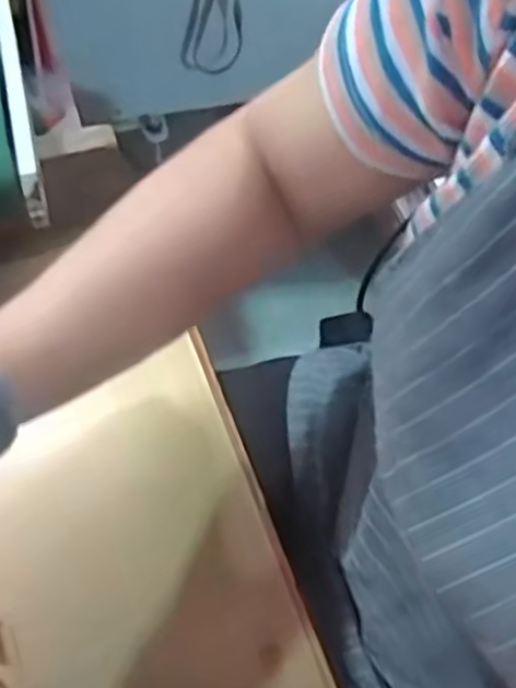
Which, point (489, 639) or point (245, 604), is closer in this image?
point (489, 639)

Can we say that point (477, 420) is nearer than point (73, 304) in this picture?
Yes

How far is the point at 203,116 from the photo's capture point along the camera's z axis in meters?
1.159

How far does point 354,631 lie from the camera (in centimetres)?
46.2

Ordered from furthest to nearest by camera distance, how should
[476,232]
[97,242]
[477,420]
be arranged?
[97,242] → [477,420] → [476,232]

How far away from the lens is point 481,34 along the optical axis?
0.233 metres

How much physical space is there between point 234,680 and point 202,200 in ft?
0.877

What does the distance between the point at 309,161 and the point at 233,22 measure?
0.709 m

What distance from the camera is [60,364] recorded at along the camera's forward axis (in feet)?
1.032

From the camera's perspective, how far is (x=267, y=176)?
1.162ft

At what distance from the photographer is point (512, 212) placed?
0.232m

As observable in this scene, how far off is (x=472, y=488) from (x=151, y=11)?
0.855 m

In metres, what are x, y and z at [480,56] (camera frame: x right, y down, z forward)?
(0.077, -0.099, 0.238)

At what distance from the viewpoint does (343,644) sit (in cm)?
46.3

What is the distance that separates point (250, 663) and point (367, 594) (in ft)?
0.251

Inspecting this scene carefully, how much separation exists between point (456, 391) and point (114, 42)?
33.16 inches

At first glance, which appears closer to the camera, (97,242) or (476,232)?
(476,232)

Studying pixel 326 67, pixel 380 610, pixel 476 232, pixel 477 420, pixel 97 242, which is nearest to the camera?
pixel 476 232

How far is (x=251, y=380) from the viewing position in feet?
1.834

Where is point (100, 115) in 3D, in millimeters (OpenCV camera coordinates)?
(-241, -350, 1060)

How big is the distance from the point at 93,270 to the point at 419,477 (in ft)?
0.548

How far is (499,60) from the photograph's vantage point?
0.762 ft

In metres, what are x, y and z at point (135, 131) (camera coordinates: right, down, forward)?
(-0.195, -0.338, 1.105)
